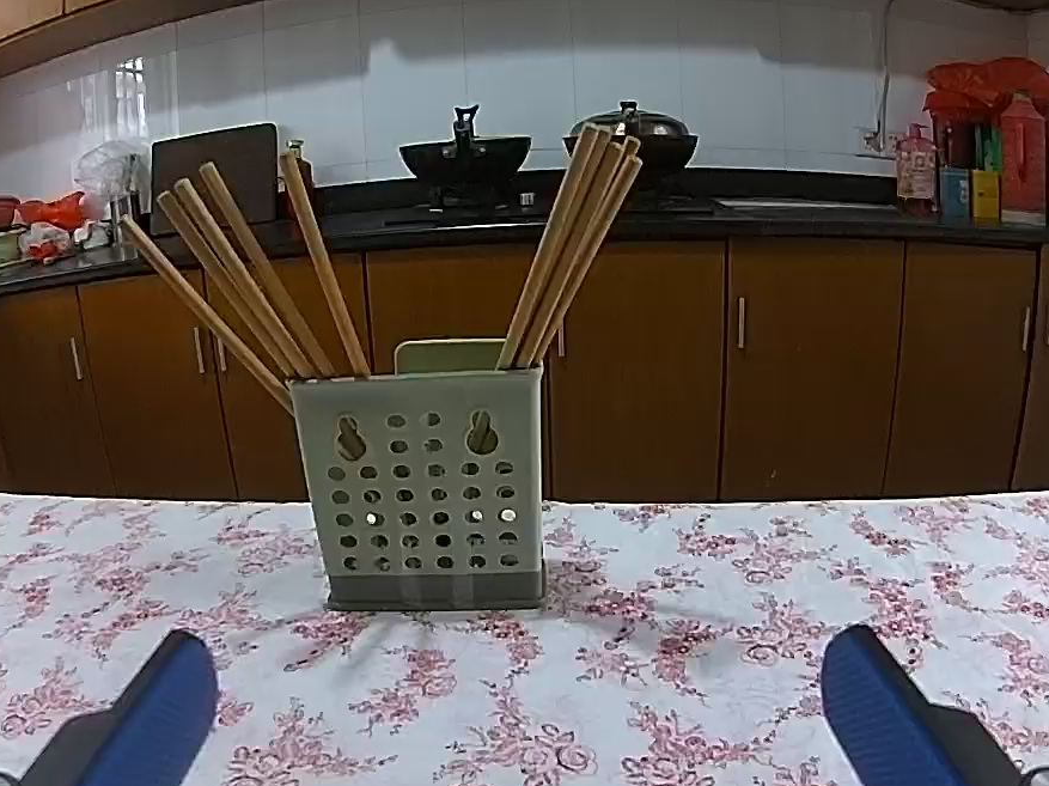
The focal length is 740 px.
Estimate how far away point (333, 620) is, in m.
0.415
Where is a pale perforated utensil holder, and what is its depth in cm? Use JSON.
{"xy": [420, 461], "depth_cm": 38.8}
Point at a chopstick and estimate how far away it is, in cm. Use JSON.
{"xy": [593, 136], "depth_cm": 29.4}
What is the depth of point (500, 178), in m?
1.667
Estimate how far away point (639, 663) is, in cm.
36.9
